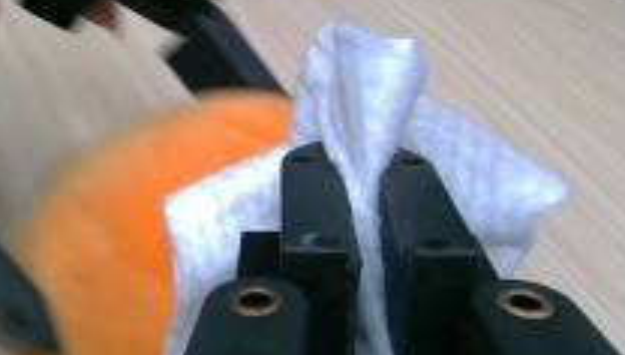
Query: How much distance separates the camera from the surface at (283, 22)?
Result: 14.8 inches
Query: Less than 8 inches from the camera: is that where the ball at (100, 224) is?
Result: yes
Query: What's the depth to the crumpled white wipe at (371, 94)?
Result: 3.9 inches
Query: Determine whether the surface at (88, 350) or the surface at (289, 7) is closer to the camera.
Result: the surface at (88, 350)
